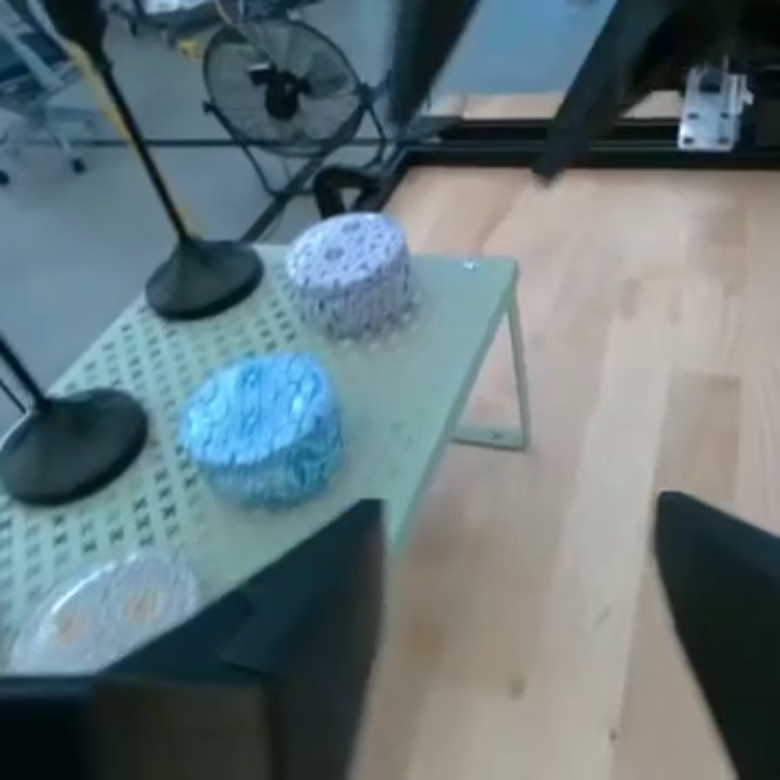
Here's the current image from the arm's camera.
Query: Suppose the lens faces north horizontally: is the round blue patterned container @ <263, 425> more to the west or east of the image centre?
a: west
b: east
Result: a
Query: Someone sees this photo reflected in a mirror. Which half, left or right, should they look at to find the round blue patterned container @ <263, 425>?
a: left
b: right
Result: b
